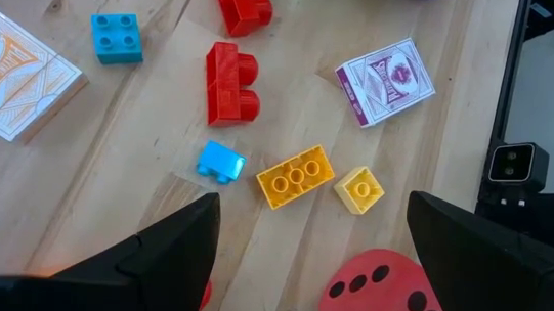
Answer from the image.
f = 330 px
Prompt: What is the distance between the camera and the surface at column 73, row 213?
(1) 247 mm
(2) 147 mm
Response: (1) 247 mm

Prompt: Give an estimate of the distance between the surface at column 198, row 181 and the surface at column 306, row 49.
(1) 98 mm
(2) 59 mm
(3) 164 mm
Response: (3) 164 mm

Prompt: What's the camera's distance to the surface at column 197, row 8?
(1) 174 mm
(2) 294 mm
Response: (2) 294 mm

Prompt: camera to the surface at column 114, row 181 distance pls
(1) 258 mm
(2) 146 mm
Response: (1) 258 mm

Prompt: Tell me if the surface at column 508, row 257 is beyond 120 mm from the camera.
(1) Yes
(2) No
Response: (2) No

